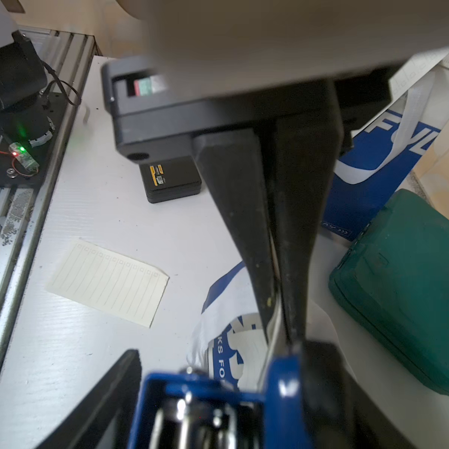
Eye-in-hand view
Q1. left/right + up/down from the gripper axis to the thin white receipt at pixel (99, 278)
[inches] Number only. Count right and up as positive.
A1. -6.4, -5.0

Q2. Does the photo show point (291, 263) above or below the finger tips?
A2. above

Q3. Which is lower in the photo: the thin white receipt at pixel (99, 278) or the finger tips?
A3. the finger tips

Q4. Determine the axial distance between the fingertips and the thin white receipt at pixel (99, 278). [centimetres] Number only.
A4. 20.4

